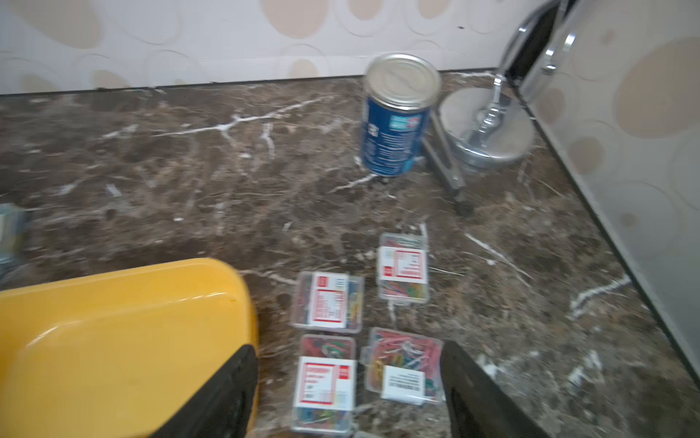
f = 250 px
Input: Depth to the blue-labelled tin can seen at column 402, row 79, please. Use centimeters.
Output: 27.0 cm
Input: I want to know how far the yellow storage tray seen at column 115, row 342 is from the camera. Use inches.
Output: 9.5 in
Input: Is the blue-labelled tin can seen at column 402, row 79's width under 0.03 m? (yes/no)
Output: no
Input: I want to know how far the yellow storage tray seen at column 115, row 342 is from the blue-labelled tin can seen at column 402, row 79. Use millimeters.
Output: 387 mm
